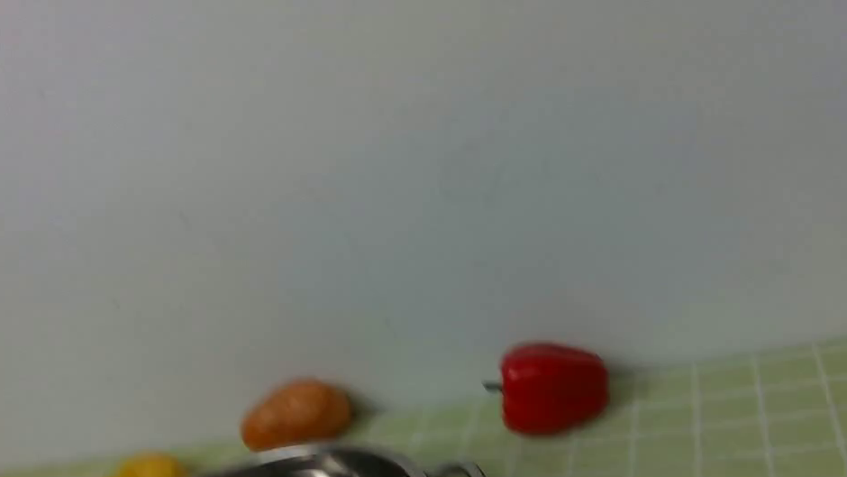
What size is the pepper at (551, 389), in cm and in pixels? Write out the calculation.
Real size ≈ 8.8 cm
Opposite edges: (501, 389), (607, 389)
Size in pixels = 607 - 501 = 106 px
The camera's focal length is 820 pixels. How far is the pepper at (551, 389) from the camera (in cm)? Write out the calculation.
Distance from the camera = focal length * real size / size in pixels = 820 * 8.8 / 106 = 68.1 cm
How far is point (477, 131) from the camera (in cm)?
60.7
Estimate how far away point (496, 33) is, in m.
0.57
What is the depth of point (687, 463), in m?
0.59
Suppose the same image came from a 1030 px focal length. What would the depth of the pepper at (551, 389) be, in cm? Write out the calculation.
Distance from the camera = focal length * real size / size in pixels = 1030 * 8.8 / 106 = 85.5 cm
